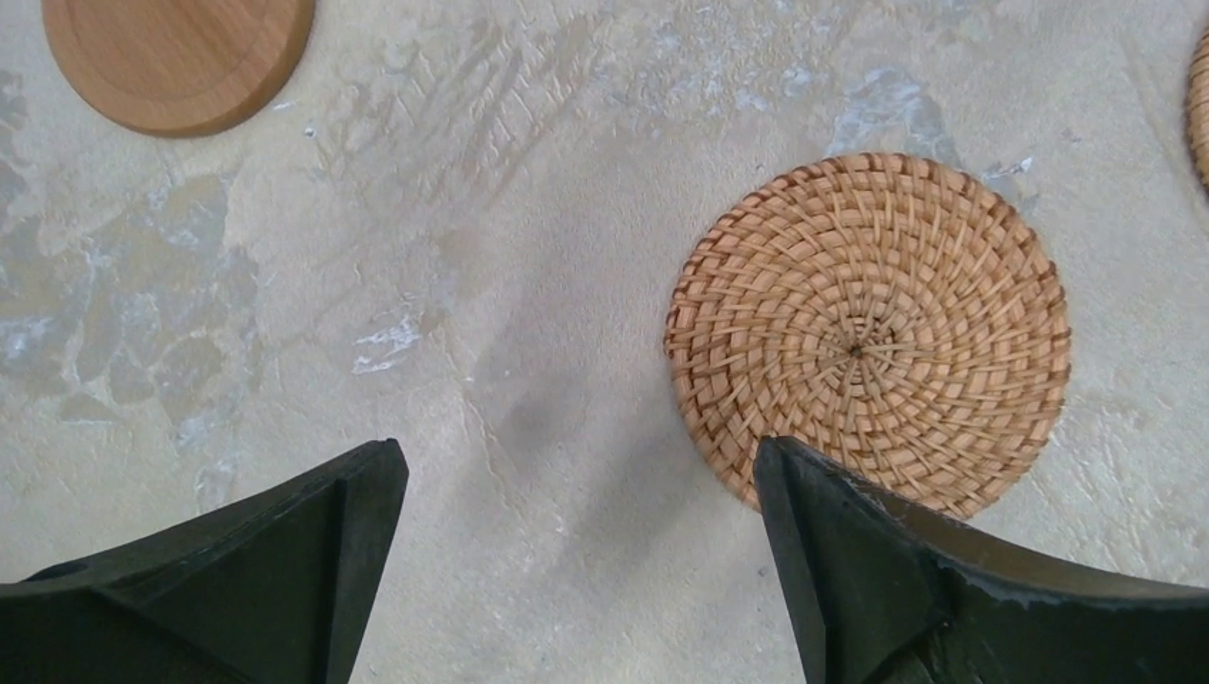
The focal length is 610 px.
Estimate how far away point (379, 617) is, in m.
0.190
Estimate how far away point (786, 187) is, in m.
0.172
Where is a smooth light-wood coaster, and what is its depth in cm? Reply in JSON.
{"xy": [178, 64], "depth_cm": 19.0}
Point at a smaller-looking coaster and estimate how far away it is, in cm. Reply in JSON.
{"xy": [867, 338], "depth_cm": 16.8}
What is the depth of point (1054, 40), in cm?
16.5
